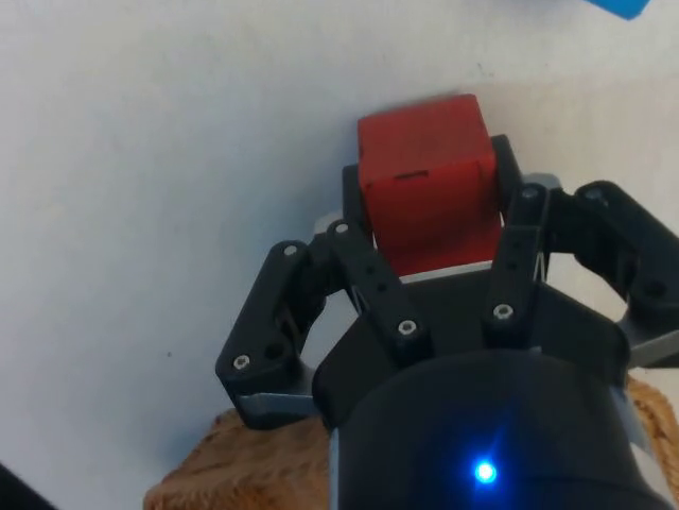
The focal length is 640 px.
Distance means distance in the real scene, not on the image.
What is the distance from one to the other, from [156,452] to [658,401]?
32.4cm

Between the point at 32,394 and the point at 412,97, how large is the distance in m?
0.309

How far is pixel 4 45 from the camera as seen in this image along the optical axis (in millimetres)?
262

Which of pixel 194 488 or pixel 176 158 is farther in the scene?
pixel 194 488

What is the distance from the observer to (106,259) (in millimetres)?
339

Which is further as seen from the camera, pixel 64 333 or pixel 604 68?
pixel 64 333

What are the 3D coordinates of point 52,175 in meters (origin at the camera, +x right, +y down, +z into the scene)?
(-0.135, -0.042, 0.304)

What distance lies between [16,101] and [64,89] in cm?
2.3

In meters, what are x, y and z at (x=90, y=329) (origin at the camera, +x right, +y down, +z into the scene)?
(-0.145, 0.037, 0.375)

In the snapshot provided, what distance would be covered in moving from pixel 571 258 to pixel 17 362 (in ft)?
1.073

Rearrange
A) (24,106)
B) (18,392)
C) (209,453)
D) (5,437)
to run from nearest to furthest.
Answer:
(24,106) → (209,453) → (18,392) → (5,437)

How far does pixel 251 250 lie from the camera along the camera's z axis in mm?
332

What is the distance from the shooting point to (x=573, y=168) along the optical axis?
11.67 inches

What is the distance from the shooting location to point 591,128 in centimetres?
28.3

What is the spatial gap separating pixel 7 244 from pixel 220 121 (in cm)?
13.8

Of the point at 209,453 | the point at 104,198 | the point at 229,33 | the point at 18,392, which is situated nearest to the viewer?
the point at 229,33

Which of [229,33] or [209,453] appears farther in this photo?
[209,453]

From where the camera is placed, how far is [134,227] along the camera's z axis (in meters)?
0.324

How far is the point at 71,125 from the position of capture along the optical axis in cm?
28.6

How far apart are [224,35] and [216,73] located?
17mm

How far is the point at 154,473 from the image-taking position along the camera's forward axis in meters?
0.475

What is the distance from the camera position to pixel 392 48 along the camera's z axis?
0.260 m

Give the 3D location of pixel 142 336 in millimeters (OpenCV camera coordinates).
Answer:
(-116, 41, 377)
